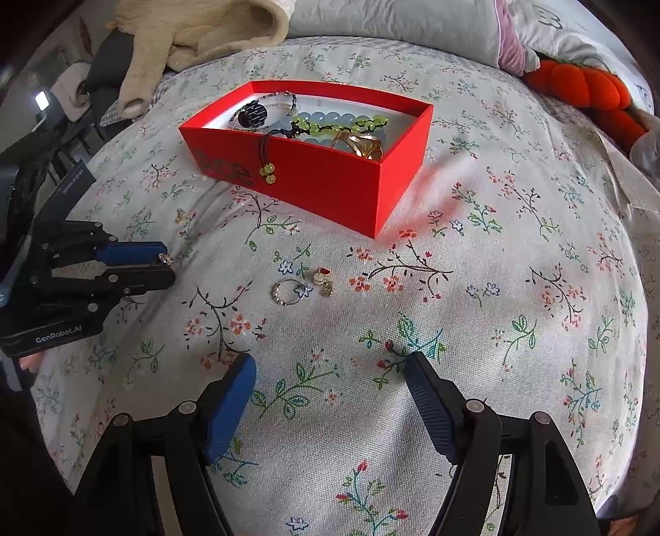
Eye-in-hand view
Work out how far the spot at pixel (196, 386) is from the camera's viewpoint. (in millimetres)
I'd say 113 mm.

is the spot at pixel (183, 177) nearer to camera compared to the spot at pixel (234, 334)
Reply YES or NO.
NO

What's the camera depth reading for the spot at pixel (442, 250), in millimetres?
The camera is 140 mm from the spot at pixel (442, 250).

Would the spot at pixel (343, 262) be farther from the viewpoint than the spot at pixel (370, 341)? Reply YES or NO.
YES

